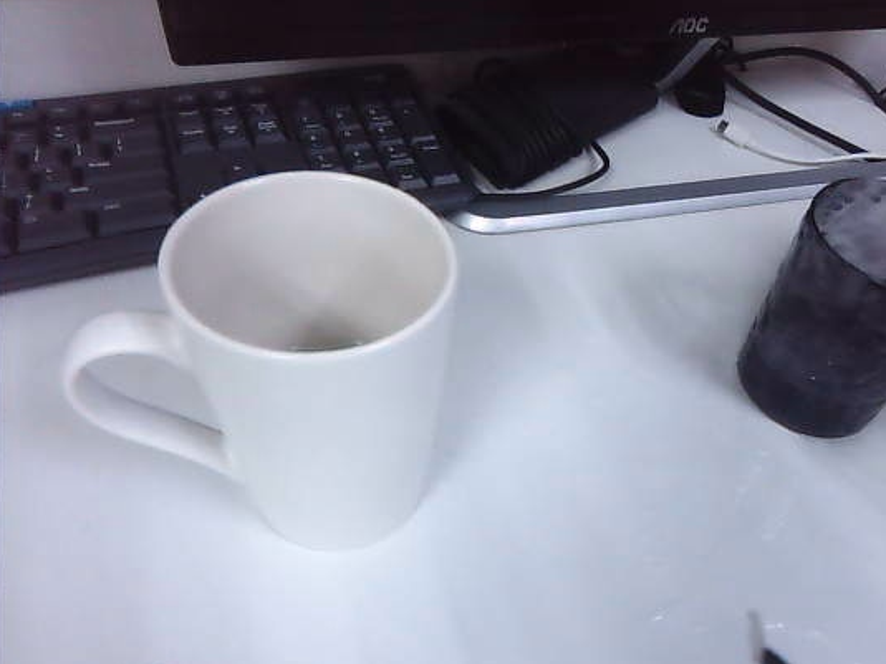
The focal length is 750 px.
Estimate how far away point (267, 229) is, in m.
0.251
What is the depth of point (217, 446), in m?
0.277
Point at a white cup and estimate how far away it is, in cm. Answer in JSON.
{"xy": [317, 365], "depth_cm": 20.1}
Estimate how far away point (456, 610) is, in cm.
28.7
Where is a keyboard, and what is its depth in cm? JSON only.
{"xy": [191, 153], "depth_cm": 39.7}
